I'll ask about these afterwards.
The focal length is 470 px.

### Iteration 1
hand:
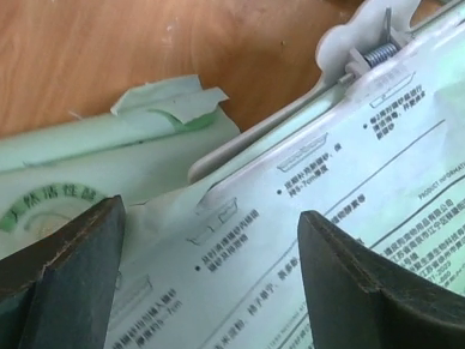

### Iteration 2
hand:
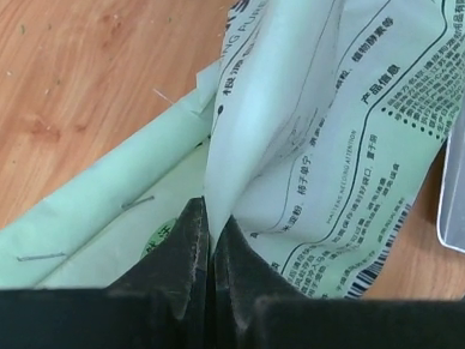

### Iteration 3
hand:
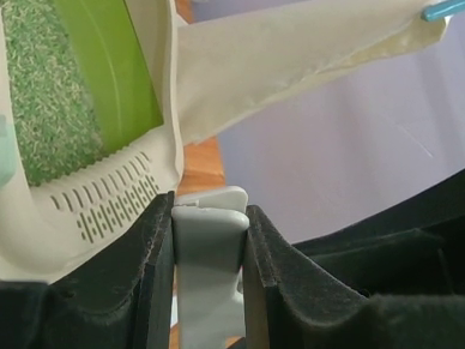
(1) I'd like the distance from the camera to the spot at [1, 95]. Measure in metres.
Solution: Estimated at 0.266 m.
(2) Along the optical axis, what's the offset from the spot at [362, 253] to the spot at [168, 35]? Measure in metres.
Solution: 0.261 m more distance.
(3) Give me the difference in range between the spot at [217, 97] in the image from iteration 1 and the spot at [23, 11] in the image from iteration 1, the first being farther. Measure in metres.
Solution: The spot at [217, 97] in the image from iteration 1 is farther by 0.039 m.
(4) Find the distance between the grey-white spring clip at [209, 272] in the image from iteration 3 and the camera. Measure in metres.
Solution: The grey-white spring clip at [209, 272] in the image from iteration 3 sits about 0.146 m away.
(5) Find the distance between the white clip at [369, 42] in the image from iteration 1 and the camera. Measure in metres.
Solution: Maybe 0.173 m.
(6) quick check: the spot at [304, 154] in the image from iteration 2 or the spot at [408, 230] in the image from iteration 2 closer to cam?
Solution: That would be the spot at [304, 154] in the image from iteration 2.
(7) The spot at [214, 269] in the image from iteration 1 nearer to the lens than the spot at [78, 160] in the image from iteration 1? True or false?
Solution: true
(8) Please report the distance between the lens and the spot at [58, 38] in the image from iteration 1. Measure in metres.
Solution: Somewhere near 0.184 m.
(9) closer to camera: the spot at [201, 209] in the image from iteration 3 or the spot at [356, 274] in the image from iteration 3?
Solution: The spot at [201, 209] in the image from iteration 3 is closest.
